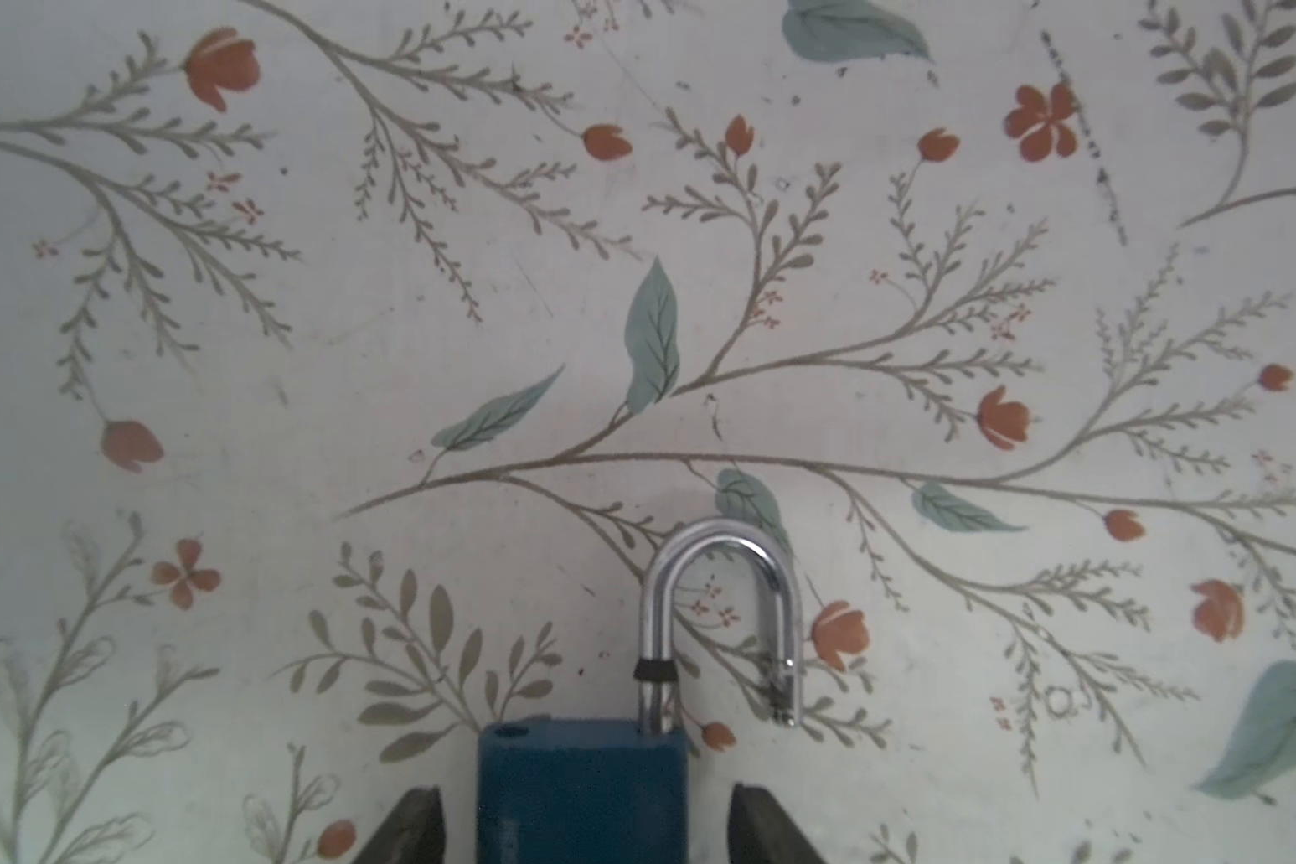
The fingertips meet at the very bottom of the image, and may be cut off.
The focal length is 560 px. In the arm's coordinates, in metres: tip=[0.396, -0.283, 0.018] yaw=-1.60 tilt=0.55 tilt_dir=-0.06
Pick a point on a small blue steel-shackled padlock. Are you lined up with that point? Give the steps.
Small blue steel-shackled padlock: at (580, 783)
Where the gripper would land: (581, 821)
Offset right in the image ≈ 0.000 m
Offset up in the image ≈ 0.006 m
Image right, in the arm's axes = (cos(yaw), sin(yaw)) = (cos(-1.60), sin(-1.60)) = (-0.029, -1.000)
Image up, in the arm's axes = (-sin(yaw), cos(yaw)) = (1.000, -0.029)
Move = offset right × image right + offset up × image up = 0.000 × (-0.029, -1.000) + 0.006 × (1.000, -0.029) = (0.006, 0.000) m
Target = tip + move = (0.396, -0.283) + (0.006, 0.000) = (0.402, -0.283) m
Distance to move = √(0.006² + 0.000²) = 0.006 m
Lined up (within 0.02 m)? 0.006 < 0.02, so yes
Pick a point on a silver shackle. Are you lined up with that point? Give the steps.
Silver shackle: at (714, 532)
Where the gripper would land: (581, 821)
Offset right in the image ≈ 0.026 m
Offset up in the image ≈ 0.046 m
Image right, in the arm's axes = (cos(yaw), sin(yaw)) = (cos(-1.60), sin(-1.60)) = (-0.029, -1.000)
Image up, in the arm's axes = (-sin(yaw), cos(yaw)) = (1.000, -0.029)
Move = offset right × image right + offset up × image up = 0.026 × (-0.029, -1.000) + 0.046 × (1.000, -0.029) = (0.045, -0.027) m
Target = tip + move = (0.396, -0.283) + (0.045, -0.027) = (0.441, -0.310) m
Distance to move = √(0.045² + (-0.027)²) = 0.052 m
Lined up (within 0.02 m)? 0.052 ≥ 0.02, so no
